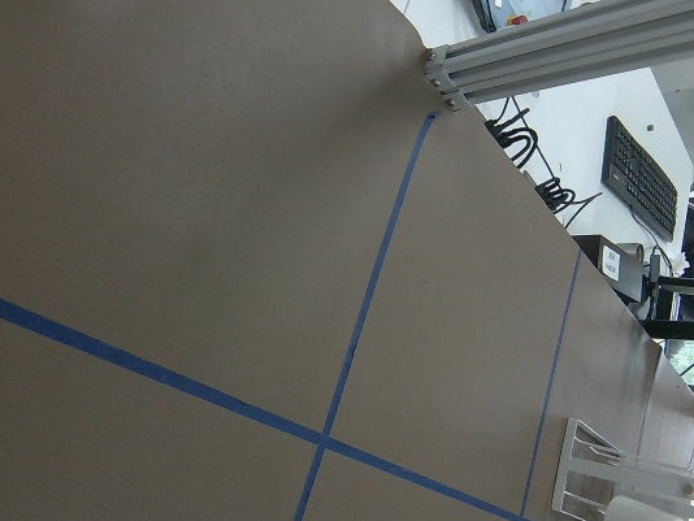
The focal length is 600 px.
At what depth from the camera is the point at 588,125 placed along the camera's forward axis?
117.1cm

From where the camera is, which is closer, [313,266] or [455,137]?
[313,266]

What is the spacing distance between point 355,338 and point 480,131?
1.006 ft

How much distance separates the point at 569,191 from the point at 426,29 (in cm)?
34.4

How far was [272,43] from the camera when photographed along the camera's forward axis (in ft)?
1.575

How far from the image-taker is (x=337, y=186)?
531mm

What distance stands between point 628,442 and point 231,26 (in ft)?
3.163

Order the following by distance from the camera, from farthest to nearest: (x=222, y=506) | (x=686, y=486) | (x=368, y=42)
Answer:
(x=686, y=486) > (x=368, y=42) > (x=222, y=506)

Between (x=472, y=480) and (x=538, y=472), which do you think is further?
(x=538, y=472)

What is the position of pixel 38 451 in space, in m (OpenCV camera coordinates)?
(-0.180, 0.111, 0.350)

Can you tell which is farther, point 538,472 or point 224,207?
point 538,472

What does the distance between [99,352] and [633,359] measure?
969mm

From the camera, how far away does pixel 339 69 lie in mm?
535

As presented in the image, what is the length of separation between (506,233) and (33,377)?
555 mm

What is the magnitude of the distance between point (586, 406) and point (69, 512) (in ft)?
2.542

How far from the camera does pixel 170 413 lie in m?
0.411

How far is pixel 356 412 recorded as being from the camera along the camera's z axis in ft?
1.790

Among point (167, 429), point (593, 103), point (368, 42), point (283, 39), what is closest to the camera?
point (167, 429)

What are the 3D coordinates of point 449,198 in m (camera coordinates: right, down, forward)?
(0.110, -0.067, 0.655)

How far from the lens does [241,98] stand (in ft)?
1.502

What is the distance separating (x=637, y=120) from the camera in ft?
4.498

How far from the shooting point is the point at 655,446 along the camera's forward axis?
115.8cm

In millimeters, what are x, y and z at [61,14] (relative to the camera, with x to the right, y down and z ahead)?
(-170, -147, 365)
